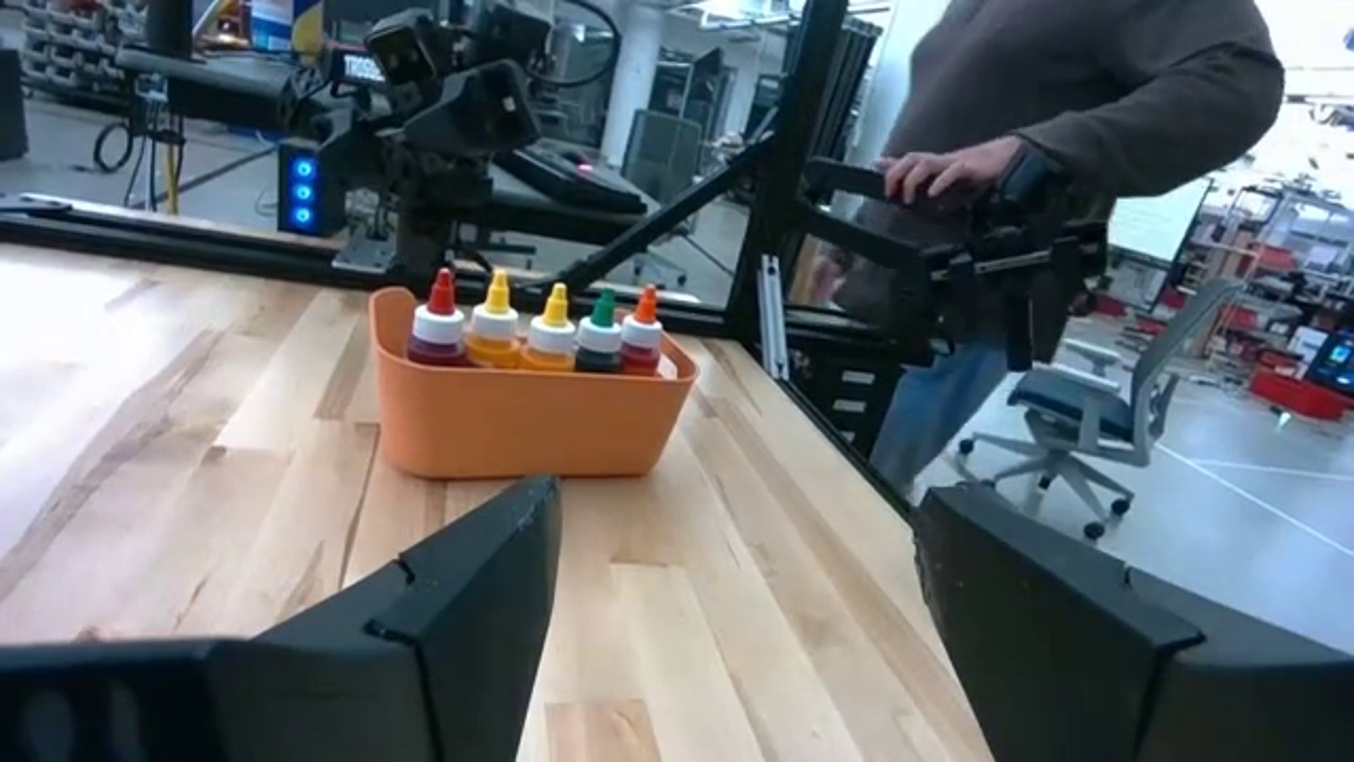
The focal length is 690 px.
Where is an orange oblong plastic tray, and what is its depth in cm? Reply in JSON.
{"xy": [477, 424], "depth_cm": 41.5}
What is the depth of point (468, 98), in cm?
52.2
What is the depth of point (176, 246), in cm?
64.2
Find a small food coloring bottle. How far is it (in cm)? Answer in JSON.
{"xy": [491, 339], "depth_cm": 43.2}
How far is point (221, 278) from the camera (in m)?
0.610
